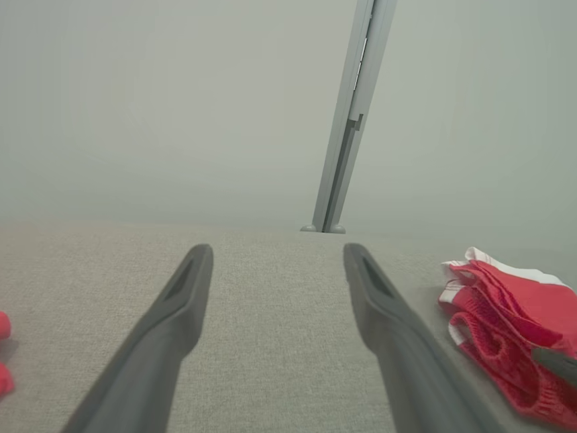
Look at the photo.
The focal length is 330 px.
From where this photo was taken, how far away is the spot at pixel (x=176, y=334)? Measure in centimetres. Approx. 7.4 cm
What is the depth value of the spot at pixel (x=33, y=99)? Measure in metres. Approx. 0.577 m
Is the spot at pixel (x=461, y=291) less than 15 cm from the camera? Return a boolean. False
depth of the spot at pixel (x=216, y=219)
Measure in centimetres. Approx. 73.4 cm
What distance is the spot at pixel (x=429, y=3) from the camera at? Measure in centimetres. Approx. 61.3 cm
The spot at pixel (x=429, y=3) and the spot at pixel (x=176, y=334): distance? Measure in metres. Approx. 0.739 m
